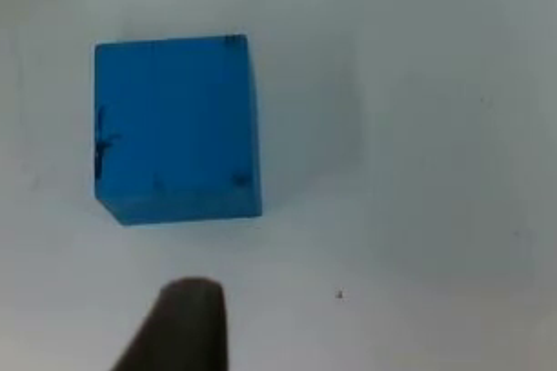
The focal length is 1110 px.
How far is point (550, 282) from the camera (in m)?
0.370
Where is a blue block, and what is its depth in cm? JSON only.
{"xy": [173, 99], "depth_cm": 34.6}
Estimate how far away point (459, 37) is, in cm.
40.0
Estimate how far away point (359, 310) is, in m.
0.370
